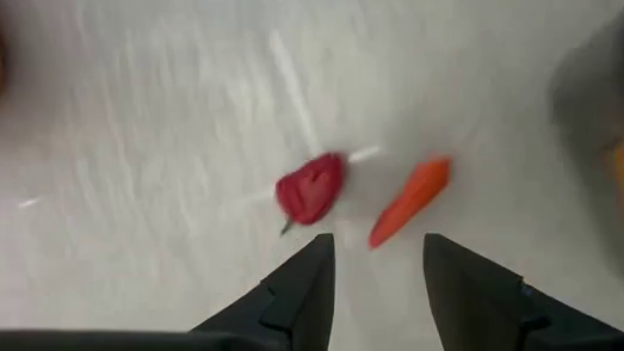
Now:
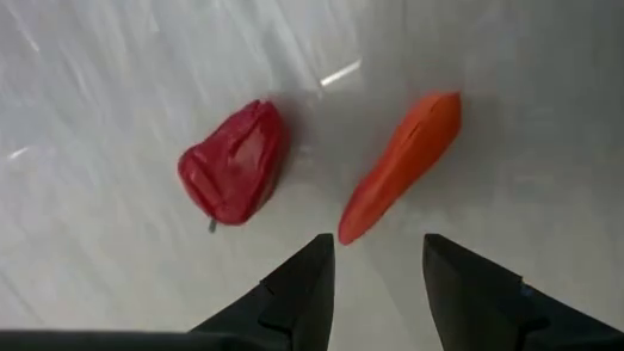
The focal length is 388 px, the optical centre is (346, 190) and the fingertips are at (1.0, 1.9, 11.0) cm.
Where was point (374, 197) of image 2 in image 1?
[395, 216]
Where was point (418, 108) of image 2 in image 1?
[424, 166]
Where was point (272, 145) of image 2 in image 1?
[335, 179]
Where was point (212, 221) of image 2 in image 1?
[289, 223]
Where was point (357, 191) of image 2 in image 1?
[383, 212]
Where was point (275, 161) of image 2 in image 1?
[335, 189]
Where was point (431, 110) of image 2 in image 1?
[433, 167]
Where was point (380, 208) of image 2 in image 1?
[398, 222]
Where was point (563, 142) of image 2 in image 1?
[511, 197]
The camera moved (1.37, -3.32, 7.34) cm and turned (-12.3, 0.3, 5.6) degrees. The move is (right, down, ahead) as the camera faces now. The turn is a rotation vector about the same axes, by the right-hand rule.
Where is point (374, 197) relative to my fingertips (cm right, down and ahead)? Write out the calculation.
In image 1: (395, 216)
Lens distortion: small
Corrected for the turn = (395, 216) rotated by (12.3, -0.3, -5.6) degrees = (392, 127)
Shift in y = 127 - 197 = -70 px
Pixels from centre = 127 - 190 = -63 px
Depth = (focal length * move down - pixels from centre * move ahead) / shift = (388 * (-3.32) - (-63) * 7.34) / (-70) = (-1288.16 - (-462.42)) / (-70) = -825.74 / (-70) = 11.8 cm
Right of the camera = (x - centre x) * depth / focal length = (374 - 346) * 11.8 / 388 = 0.9 cm
Down from the camera = (y - centre y) * depth / focal length = (197 - 190) * 11.8 / 388 = 0.2 cm
Offset = (right, down, depth) - fingertips = (0.9, 0.2, 11.8) - (1.0, 1.9, 11.0) = (-0.1, -1.7, 0.8) cm
Would closing now pinch that exact spot? maybe
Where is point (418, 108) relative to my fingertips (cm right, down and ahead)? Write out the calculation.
In image 1: (424, 166)
Lens distortion: small
Corrected for the turn = (424, 166) rotated by (12.3, -0.3, -5.6) degrees = (418, 72)
Shift in y = 72 - 108 = -36 px
Pixels from centre = 72 - 190 = -118 px
Depth = (focal length * move down - pixels from centre * move ahead) / shift = (388 * (-3.32) - (-118) * 7.34) / (-36) = (-1288.16 - (-866.12)) / (-36) = -422.04 / (-36) = 11.7 cm
Right of the camera = (x - centre x) * depth / focal length = (418 - 346) * 11.7 / 388 = 2.2 cm
Down from the camera = (y - centre y) * depth / focal length = (108 - 190) * 11.7 / 388 = -2.5 cm
Offset = (right, down, depth) - fingertips = (2.2, -2.5, 11.7) - (1.0, 1.9, 11.0) = (1.2, -4.4, 0.7) cm
Would closing now pinch that exact spot? no
